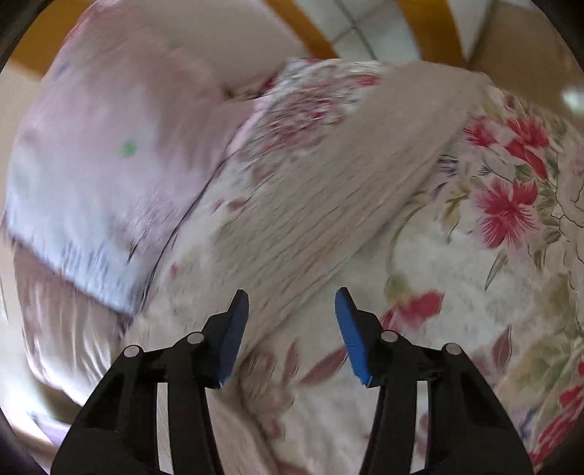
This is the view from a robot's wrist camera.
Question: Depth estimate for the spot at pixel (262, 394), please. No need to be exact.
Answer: Roughly 0.12 m.

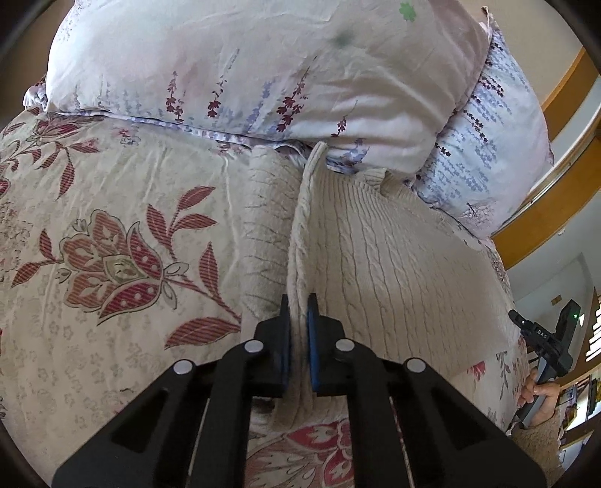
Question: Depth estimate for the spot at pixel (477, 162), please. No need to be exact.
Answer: Roughly 0.29 m.

